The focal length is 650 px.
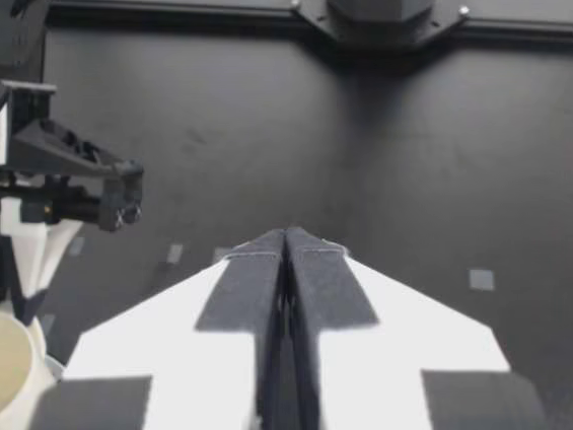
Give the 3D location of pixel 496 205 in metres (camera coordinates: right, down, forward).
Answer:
(0.177, -0.008, 0.545)

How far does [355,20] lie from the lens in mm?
668

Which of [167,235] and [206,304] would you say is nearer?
[206,304]

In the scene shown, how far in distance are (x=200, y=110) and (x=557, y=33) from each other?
1.234 feet

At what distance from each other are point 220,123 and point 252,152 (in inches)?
1.97

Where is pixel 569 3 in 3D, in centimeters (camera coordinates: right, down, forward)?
(30.8, -23.1, 70.2)

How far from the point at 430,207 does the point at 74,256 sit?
0.300 m

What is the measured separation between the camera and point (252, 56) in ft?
2.217

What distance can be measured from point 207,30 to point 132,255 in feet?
0.951

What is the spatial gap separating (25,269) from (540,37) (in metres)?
0.558

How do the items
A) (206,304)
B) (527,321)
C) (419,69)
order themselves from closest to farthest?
(206,304) < (527,321) < (419,69)

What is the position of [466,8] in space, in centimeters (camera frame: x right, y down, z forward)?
(18.8, -21.7, 67.6)

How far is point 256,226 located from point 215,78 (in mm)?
191

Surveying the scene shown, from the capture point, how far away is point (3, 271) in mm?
357

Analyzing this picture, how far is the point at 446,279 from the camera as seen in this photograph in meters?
0.503

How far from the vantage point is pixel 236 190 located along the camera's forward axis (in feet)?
1.866

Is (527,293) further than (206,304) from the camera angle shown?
Yes

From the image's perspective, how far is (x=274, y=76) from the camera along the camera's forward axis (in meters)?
0.655

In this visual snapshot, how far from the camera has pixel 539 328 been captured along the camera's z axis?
0.475 metres

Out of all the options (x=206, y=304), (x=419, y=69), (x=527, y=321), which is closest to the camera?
(x=206, y=304)

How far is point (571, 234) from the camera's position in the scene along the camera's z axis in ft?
1.722

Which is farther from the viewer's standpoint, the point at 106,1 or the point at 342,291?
the point at 106,1

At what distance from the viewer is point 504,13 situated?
69.4 centimetres
